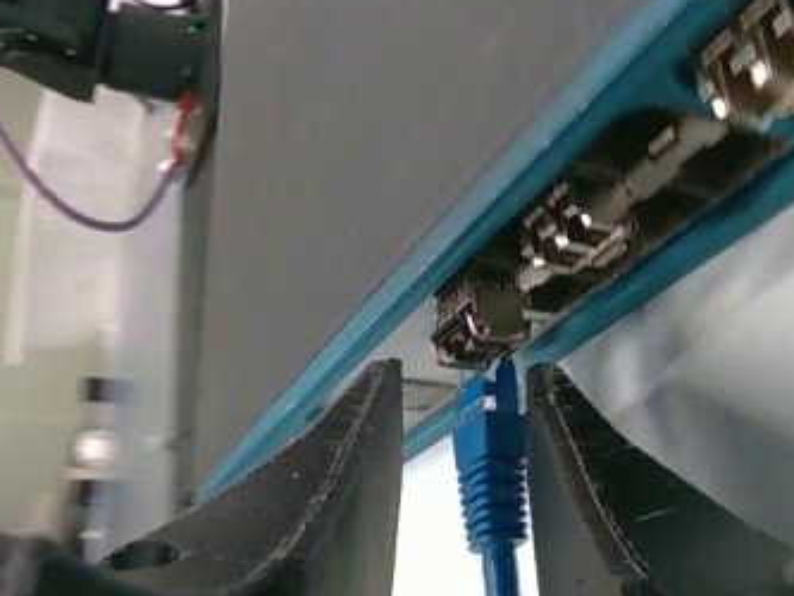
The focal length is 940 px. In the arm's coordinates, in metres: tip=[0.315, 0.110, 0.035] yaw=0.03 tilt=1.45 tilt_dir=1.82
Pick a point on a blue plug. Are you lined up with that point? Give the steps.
Blue plug: pixel (489, 466)
Where the gripper would land if it went straight down: (476, 388)
Gap right in the picture ~ -0.001 m
Gap up in the picture ~ -0.012 m
Picture right, in the arm's axes = (cos(yaw), sin(yaw)) = (cos(0.03), sin(0.03)) = (1.000, 0.030)
Picture up, in the arm's axes = (-sin(yaw), cos(yaw)) = (-0.030, 1.000)
Move = gap right * picture right + gap up * picture up = -0.001 * (1.000, 0.030) + (-0.012) * (-0.030, 1.000) = (-0.001, -0.012) m
New position = tip + move = (0.315, 0.110) + (-0.001, -0.012) = (0.314, 0.098) m
Distance to move = sqrt((-0.001)**2 + (-0.012)**2) = 0.012 m
Lined up (within 0.02 m)? 0.012 < 0.02, so yes
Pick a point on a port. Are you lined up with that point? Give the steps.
Port: pixel (482, 323)
Where the gripper would land if it went straight down: (476, 388)
Gap right in the picture ~ 0.014 m
Gap up in the picture ~ 0.006 m
Picture right, in the arm's axes = (cos(yaw), sin(yaw)) = (cos(0.03), sin(0.03)) = (1.000, 0.030)
Picture up, in the arm's axes = (-sin(yaw), cos(yaw)) = (-0.030, 1.000)
Move = gap right * picture right + gap up * picture up = 0.014 * (1.000, 0.030) + 0.006 * (-0.030, 1.000) = (0.014, 0.006) m
New position = tip + move = (0.315, 0.110) + (0.014, 0.006) = (0.329, 0.116) m
Distance to move = sqrt(0.014**2 + 0.006**2) = 0.015 m
Lined up (within 0.02 m)? 0.015 < 0.02, so yes
